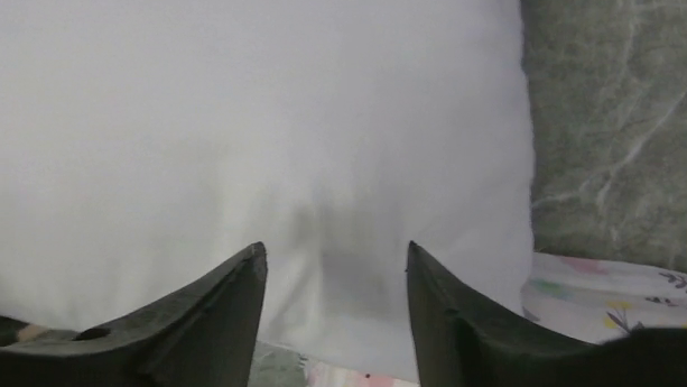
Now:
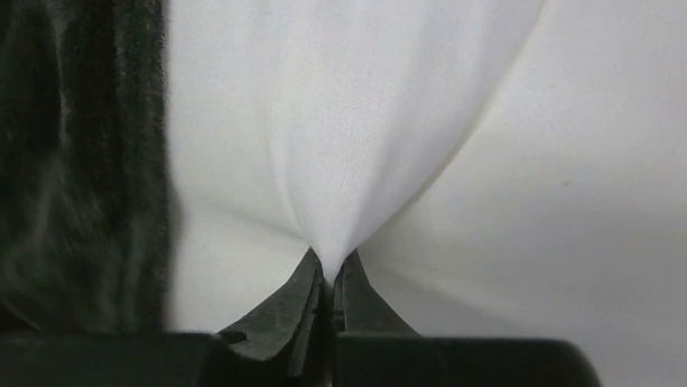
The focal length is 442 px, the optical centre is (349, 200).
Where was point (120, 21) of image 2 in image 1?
out of view
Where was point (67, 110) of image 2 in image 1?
out of view
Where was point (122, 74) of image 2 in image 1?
out of view
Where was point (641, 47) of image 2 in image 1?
out of view
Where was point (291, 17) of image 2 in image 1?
out of view
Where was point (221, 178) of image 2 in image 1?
out of view
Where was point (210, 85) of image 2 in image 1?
out of view
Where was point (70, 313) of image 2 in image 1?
out of view
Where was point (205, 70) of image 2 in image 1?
out of view
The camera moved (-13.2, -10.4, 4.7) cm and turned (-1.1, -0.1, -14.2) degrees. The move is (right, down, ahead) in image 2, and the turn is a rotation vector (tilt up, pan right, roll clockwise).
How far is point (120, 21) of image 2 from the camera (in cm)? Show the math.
Match in image 1: out of view, so can't triangulate
Estimated depth ~ 18.4 cm
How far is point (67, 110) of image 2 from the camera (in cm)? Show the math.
Match in image 1: out of view, so can't triangulate
Estimated depth ~ 19.2 cm
